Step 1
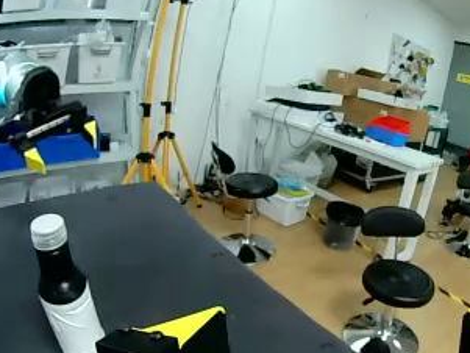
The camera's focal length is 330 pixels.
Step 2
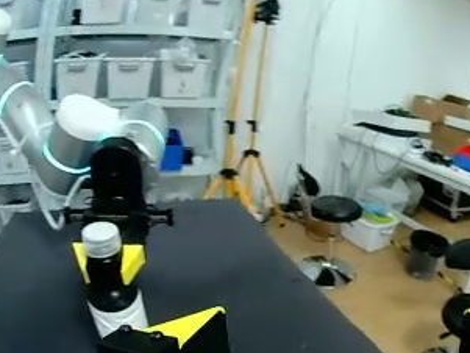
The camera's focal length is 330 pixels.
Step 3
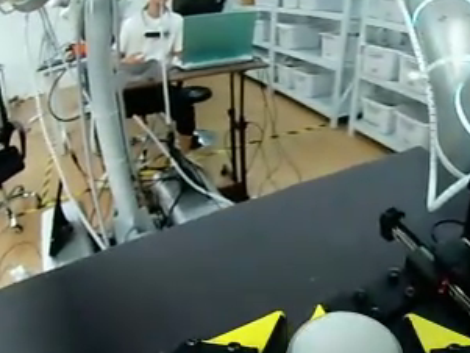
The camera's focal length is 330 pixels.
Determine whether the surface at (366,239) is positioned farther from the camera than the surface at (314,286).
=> Yes.
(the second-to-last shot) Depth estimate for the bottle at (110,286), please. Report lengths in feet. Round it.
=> Around 1 foot.
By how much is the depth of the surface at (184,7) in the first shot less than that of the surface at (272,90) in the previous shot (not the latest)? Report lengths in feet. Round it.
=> 2 feet.
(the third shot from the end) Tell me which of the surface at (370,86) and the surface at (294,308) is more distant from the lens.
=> The surface at (370,86).
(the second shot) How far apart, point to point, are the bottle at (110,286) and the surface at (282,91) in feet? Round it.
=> Around 8 feet.
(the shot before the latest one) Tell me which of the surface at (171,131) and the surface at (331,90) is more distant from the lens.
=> The surface at (331,90).
